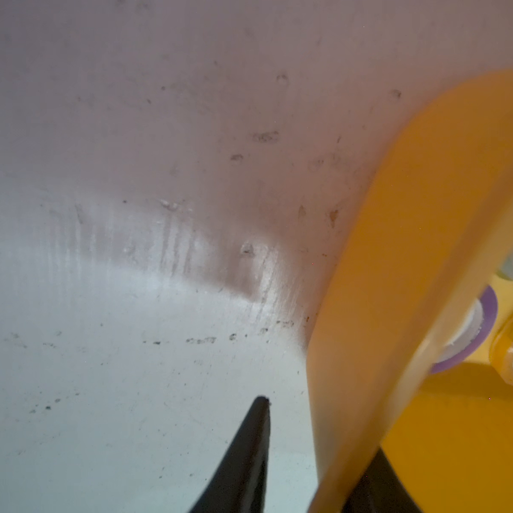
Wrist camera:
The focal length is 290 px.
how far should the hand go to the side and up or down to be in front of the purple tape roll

8.4 cm right and 0.3 cm up in the gripper's frame.

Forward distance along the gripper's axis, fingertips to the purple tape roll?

That'd be 4.3 cm.

